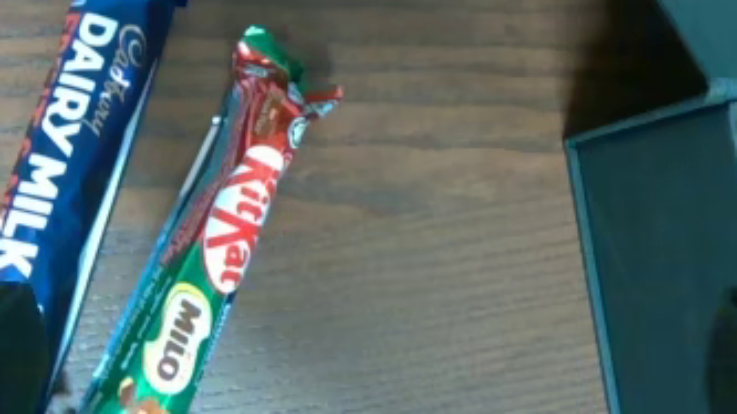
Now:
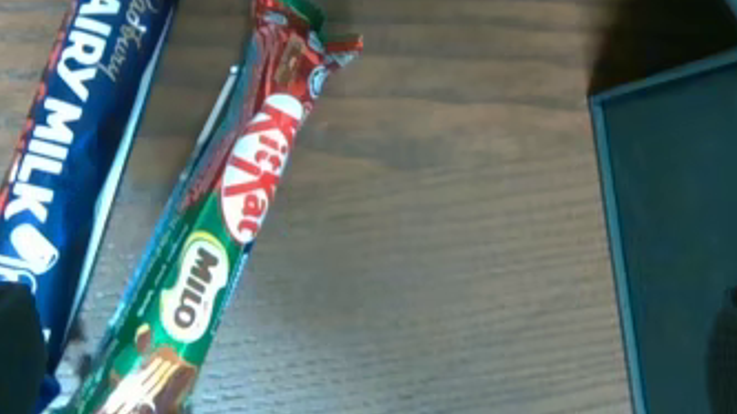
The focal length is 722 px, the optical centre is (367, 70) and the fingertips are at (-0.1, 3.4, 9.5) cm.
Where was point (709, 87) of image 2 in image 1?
[676, 131]
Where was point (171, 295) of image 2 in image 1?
[154, 347]
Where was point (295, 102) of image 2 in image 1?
[275, 154]
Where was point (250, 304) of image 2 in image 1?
[233, 353]
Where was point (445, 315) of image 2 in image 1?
[428, 359]
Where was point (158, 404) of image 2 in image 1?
out of view
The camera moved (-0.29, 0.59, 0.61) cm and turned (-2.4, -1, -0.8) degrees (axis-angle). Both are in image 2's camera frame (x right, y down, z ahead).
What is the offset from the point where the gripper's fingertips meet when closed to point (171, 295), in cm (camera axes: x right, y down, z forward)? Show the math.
Match in image 1: (154, 347)
Lens distortion: small, but the point shifts too little to triangulate reliably
Estimated depth: about 18.4 cm
Right of the camera = (x - centre x) * depth / focal length = (171 - 367) * 18.4 / 722 = -5.0 cm
Down from the camera = (y - centre y) * depth / focal length = (295 - 70) * 18.4 / 722 = 5.7 cm
Offset = (right, down, depth) - fingertips = (-5.0, 5.7, 18.4) - (-0.1, 3.4, 9.5) = (-4.9, 2.3, 8.9) cm
Is that point where the fingertips would close? no
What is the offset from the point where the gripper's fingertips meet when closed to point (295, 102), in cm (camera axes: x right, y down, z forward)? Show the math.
Match in image 1: (275, 154)
Lens distortion: small
Without the rotation = (275, 154) rotated by (2.4, 1, 0.8) degrees = (287, 122)
Shift in y = 122 - 102 = 20 px
Pixels from centre = 122 - 70 = 52 px
Depth = (focal length * move down - pixels from centre * move ahead) / shift = (722 * 0.59 - 52 * 0.61) / 20 = (425.98 - 31.72) / 20 = 394.26 / 20 = 19.7 cm
Right of the camera = (x - centre x) * depth / focal length = (295 - 367) * 19.7 / 722 = -2.0 cm
Down from the camera = (y - centre y) * depth / focal length = (102 - 70) * 19.7 / 722 = 0.9 cm
Offset = (right, down, depth) - fingertips = (-2.0, 0.9, 19.7) - (-0.1, 3.4, 9.5) = (-1.9, -2.5, 10.2) cm
Is that point where the fingertips would close? no
